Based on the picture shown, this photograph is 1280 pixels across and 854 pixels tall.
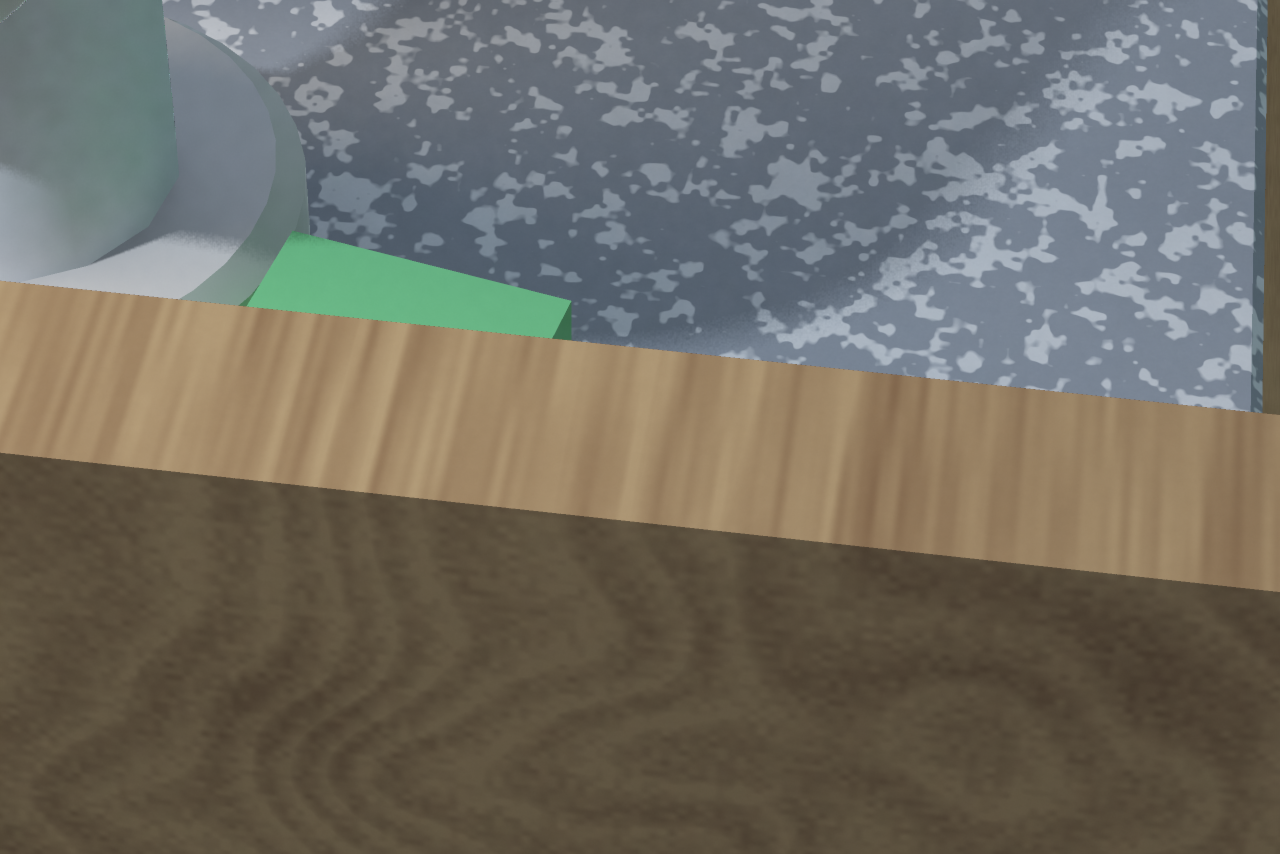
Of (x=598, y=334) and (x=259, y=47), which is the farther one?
(x=259, y=47)

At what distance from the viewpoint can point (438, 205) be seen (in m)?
0.549

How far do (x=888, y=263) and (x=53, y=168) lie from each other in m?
0.136

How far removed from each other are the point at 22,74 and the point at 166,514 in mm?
179

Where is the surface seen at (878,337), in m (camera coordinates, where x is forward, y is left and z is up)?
(0.530, -0.036, 0.013)

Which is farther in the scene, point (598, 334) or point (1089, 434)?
point (598, 334)

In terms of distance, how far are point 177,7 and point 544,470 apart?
0.307 m

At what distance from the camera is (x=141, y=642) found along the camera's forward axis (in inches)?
12.08

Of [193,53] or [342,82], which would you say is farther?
[342,82]

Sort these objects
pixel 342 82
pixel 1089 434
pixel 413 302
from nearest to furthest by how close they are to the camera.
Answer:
pixel 1089 434 < pixel 413 302 < pixel 342 82

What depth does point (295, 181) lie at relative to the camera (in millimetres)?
504

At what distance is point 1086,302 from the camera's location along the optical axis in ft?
1.760

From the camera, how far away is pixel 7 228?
0.478 metres

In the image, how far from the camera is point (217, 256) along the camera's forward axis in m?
0.489

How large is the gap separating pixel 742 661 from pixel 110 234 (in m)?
0.212

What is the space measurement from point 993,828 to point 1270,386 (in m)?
1.376

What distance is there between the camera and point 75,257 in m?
0.486

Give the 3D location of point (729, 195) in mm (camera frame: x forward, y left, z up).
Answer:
(552, -14, 36)

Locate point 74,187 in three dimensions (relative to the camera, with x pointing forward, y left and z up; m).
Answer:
(0.477, 0.077, 0.032)

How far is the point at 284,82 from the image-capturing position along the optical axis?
0.569 meters

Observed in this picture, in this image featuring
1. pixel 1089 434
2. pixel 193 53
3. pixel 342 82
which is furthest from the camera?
pixel 342 82

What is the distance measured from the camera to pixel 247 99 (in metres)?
0.513

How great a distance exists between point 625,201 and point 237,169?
0.241 feet
